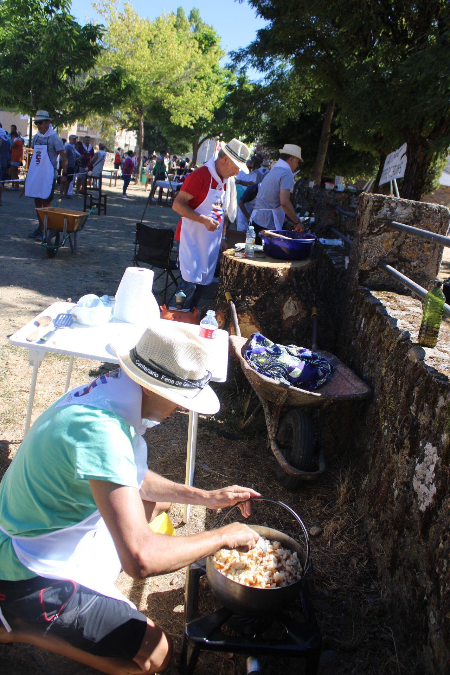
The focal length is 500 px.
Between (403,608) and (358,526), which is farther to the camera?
(358,526)

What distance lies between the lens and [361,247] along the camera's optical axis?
13.4 ft

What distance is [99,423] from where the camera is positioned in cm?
169

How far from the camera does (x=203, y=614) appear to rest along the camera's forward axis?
7.91 ft

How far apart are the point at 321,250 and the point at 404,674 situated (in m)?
5.90

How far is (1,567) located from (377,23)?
9143mm

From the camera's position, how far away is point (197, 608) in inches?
87.0

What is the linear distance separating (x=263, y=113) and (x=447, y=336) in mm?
13816

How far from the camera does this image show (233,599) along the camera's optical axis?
205cm

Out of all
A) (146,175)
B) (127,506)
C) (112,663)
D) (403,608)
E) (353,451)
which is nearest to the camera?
(127,506)

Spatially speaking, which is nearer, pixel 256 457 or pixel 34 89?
pixel 256 457

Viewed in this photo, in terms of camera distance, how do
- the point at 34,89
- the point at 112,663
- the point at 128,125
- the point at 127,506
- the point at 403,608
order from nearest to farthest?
the point at 127,506 → the point at 112,663 → the point at 403,608 → the point at 34,89 → the point at 128,125

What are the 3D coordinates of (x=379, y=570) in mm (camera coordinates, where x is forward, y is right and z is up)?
(2639, 810, -1223)

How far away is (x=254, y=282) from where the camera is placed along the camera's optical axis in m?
4.66

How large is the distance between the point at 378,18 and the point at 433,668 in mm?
9018

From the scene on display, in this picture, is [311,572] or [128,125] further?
[128,125]

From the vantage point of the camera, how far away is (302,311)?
4.67m

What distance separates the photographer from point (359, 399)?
3.16 meters

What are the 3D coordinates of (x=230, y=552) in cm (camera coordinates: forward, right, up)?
(239, 3, -102)

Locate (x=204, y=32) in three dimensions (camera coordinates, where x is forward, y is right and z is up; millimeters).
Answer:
(35750, -1461, 21664)

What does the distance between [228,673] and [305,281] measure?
3.39 meters

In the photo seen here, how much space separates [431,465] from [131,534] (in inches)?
55.4

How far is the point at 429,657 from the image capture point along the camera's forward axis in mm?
1960
